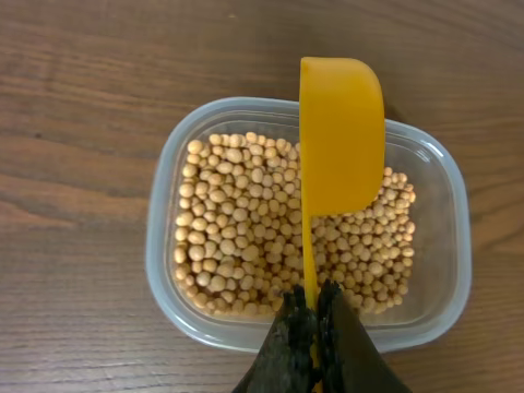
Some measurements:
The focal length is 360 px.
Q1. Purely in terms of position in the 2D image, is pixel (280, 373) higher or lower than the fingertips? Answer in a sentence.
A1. In the 2D image, pixel (280, 373) appears lower than the fingertips.

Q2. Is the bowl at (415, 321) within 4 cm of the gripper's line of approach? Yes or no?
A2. No.

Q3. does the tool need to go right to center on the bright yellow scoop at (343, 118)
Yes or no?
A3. Yes.

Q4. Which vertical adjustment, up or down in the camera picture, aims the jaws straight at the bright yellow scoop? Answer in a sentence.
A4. To aim directly at the bright yellow scoop, the end effector must shift, in its own camera frame, up.

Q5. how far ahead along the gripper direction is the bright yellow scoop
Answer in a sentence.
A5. For the fingertips to be even with the bright yellow scoop, the arm must advance 4.5 cm.

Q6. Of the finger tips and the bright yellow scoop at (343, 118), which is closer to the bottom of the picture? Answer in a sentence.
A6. The finger tips are nearer the bottom of the picture than the bright yellow scoop at (343, 118).

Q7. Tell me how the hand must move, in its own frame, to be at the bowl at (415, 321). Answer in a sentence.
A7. Using the gripper's own axes, the move from the fingertips to the bowl at (415, 321) is 5.6 cm to the right, 6.3 cm down and 6.6 cm forward.

